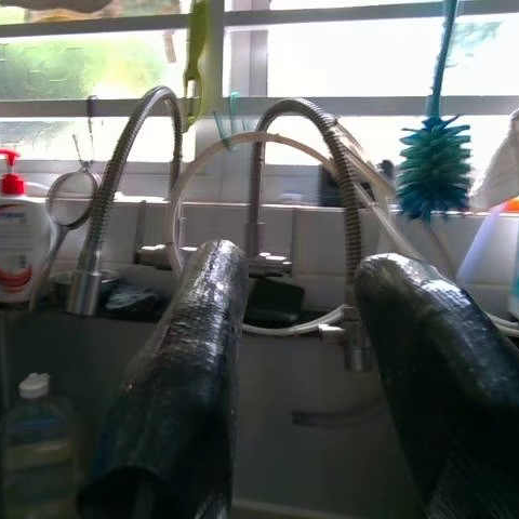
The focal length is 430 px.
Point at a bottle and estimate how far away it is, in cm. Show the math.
Location: (15, 227)
Edge pixels: (15, 151), (15, 302)
Span in the image = 302 - 151 = 151 px
True span ≈ 19.4 cm
Distance from the camera = focal length · true span / span in the image = 430 · 19.4 / 151 = 55.2 cm
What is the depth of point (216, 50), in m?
0.528
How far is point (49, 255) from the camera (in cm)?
55.5
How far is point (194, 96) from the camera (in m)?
0.521
